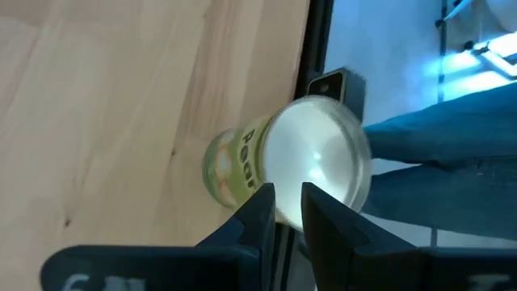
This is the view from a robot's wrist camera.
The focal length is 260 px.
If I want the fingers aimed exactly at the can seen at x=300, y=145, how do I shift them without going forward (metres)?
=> 0.009 m right, then 0.013 m up.
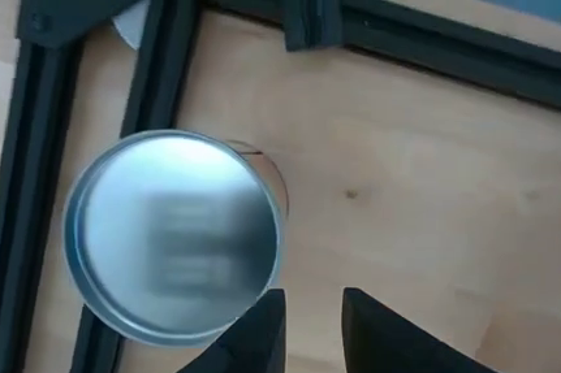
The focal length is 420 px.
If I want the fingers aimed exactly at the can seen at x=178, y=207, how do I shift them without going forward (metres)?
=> 0.038 m left, then 0.019 m up.
